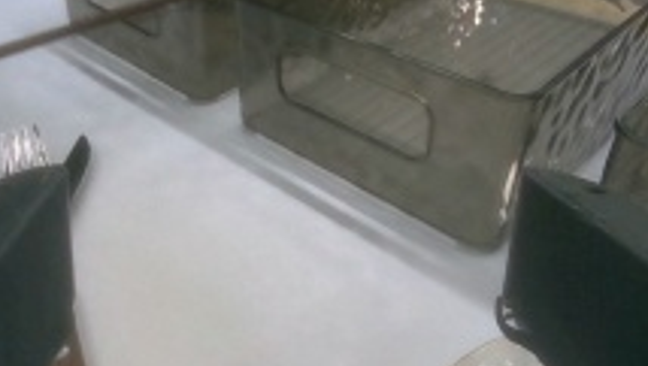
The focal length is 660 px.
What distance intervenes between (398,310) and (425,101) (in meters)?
0.08

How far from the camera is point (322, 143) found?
0.32 m

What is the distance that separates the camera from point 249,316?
25.3 cm

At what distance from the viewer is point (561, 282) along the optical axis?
9.5cm

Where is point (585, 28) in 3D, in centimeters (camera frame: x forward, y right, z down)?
(45.8, 17.0, -10.2)

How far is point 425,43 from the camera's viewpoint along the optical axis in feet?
1.42

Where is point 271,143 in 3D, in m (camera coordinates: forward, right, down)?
(0.344, -0.028, -0.021)

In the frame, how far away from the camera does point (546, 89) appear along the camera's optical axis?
0.806ft

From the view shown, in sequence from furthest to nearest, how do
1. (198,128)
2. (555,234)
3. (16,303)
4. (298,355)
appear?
(198,128), (298,355), (555,234), (16,303)

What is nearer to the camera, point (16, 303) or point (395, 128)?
point (16, 303)

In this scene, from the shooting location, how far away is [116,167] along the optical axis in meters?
0.32

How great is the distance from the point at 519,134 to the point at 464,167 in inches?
1.05

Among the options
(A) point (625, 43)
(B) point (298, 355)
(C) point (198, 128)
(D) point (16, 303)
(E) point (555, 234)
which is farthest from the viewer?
(C) point (198, 128)

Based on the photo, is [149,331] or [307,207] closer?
[149,331]

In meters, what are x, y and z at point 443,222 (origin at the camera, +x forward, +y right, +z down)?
(0.288, 0.049, 0.016)

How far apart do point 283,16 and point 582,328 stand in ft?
0.75

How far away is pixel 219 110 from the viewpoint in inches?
14.50

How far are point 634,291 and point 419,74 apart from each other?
18.5 cm

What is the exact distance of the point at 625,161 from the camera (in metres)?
0.23

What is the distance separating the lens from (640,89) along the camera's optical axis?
352 millimetres

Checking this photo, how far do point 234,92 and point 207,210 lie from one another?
0.11 metres

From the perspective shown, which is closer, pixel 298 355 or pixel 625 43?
pixel 298 355

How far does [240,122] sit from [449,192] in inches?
5.18
